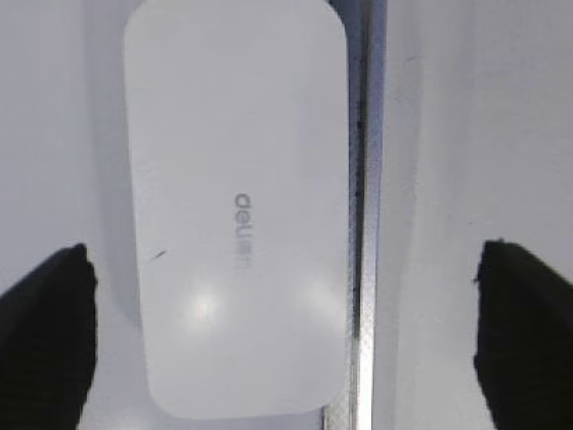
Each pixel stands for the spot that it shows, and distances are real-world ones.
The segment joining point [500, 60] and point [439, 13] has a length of 3 cm.
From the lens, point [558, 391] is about 9 cm away.
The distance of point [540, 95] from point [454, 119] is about 3 cm.
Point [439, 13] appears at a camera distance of 22 cm.
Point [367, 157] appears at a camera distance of 23 cm.
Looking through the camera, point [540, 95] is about 23 cm away.
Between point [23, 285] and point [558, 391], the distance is 8 cm.
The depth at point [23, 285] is 10 cm.
